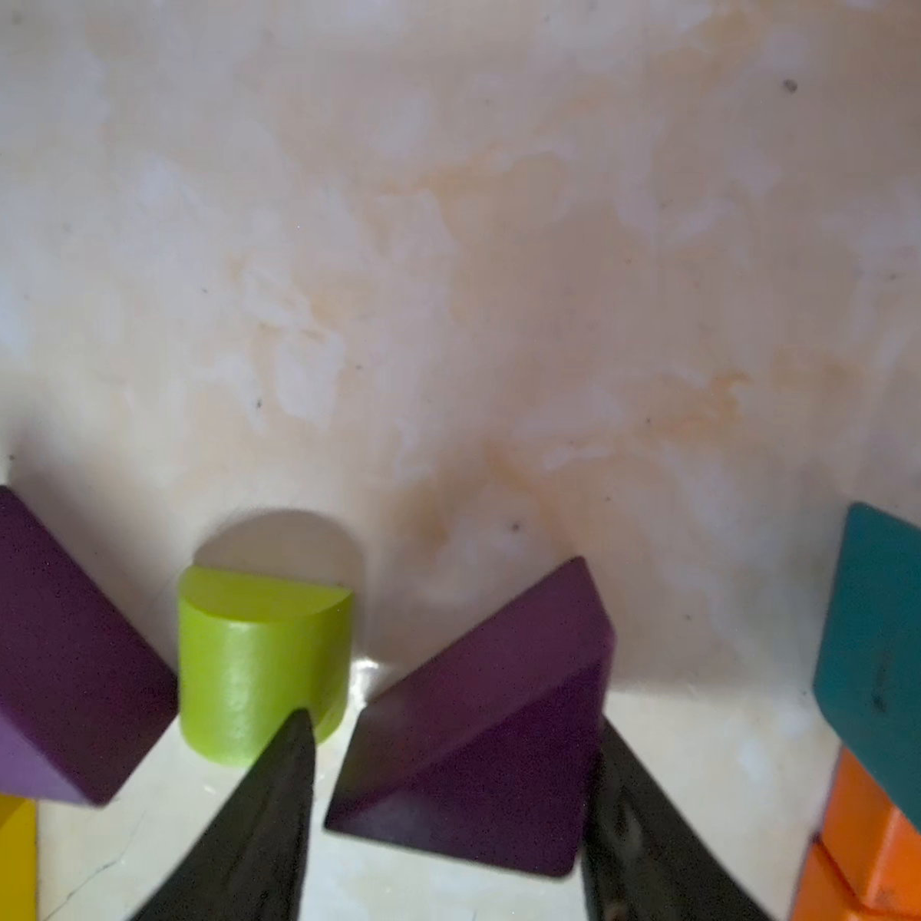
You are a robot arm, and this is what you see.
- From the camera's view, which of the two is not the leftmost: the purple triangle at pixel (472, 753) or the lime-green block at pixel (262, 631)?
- the purple triangle
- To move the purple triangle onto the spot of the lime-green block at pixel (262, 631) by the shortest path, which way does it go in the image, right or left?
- left
